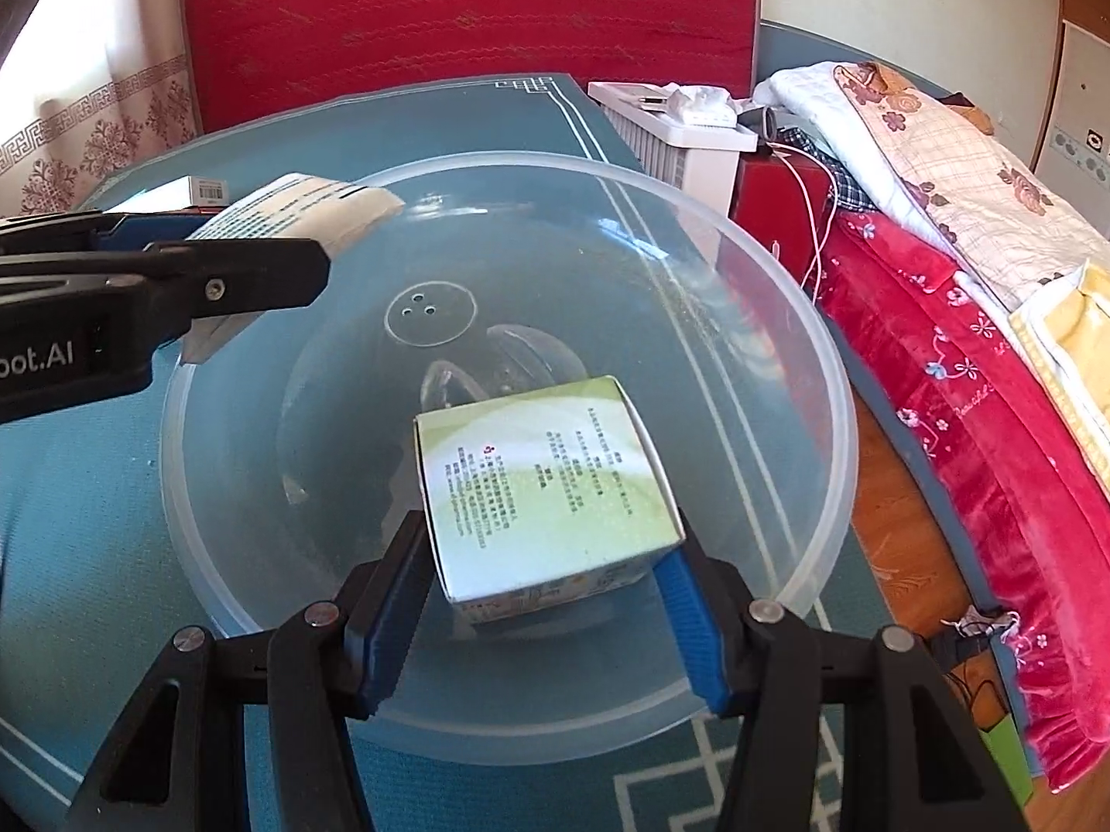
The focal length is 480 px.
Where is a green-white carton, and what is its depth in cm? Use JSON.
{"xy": [546, 482], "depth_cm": 9.7}
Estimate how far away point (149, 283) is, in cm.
6.6
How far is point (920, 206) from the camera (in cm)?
84.8
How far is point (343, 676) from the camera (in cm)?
6.2
